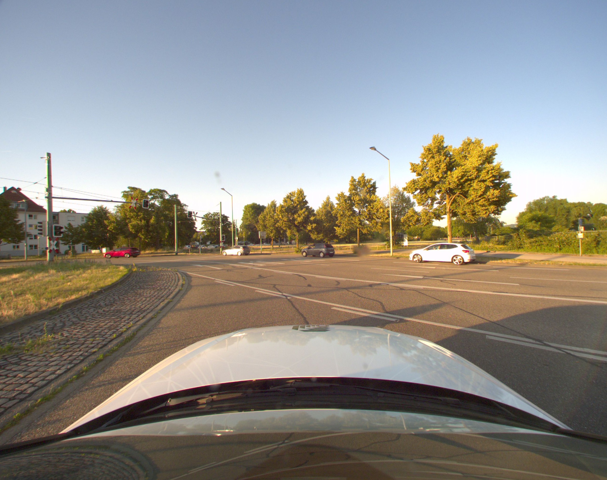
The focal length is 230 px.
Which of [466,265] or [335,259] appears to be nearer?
[466,265]

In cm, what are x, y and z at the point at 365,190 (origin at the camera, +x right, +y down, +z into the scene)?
(649, -530, 2538)

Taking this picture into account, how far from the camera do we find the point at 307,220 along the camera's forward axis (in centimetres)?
3303

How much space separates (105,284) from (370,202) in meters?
23.2

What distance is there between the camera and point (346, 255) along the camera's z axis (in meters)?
25.3

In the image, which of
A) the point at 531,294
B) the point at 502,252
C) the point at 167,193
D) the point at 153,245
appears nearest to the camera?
the point at 531,294

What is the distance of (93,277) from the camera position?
9.31m

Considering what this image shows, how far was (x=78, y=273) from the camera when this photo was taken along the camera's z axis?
1094 centimetres

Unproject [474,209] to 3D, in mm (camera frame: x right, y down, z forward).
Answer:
(12487, -2148, 17040)

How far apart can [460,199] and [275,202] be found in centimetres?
3392

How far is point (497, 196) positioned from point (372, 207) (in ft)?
36.5

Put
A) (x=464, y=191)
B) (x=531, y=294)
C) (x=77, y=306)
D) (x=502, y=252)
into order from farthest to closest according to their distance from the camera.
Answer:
(x=502, y=252) > (x=464, y=191) > (x=531, y=294) > (x=77, y=306)

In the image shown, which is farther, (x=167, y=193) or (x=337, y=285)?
(x=167, y=193)

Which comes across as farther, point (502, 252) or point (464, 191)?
point (502, 252)

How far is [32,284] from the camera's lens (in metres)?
7.89

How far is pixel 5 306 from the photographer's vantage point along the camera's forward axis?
494cm

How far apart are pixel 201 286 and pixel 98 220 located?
54313mm

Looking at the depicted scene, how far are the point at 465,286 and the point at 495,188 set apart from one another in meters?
14.8

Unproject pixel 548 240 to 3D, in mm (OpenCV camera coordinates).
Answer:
(23183, 157, 21874)

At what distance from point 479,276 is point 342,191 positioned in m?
17.3

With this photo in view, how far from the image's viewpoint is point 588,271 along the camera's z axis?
10971 mm

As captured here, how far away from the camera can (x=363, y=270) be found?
1188 cm

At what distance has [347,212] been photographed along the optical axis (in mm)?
25417
